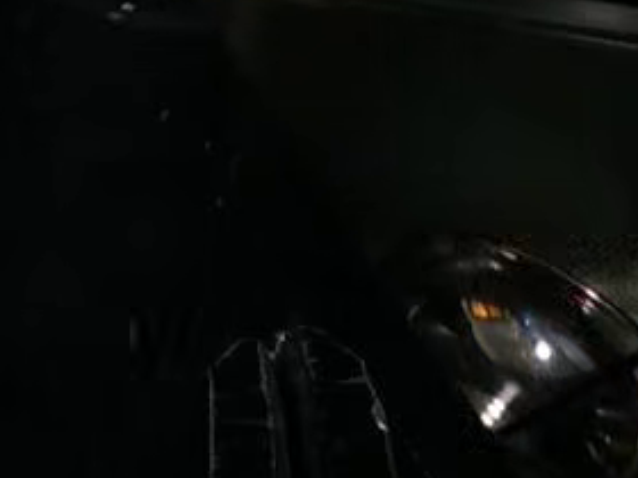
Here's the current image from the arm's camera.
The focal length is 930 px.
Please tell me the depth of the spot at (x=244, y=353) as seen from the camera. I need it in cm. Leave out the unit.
9.8

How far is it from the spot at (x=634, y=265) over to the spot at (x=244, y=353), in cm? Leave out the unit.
58.1

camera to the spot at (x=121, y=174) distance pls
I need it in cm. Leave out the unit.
22.8

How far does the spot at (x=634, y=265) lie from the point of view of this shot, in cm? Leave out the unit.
63.8

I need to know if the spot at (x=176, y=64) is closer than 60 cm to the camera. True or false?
True

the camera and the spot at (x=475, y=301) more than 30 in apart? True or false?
False

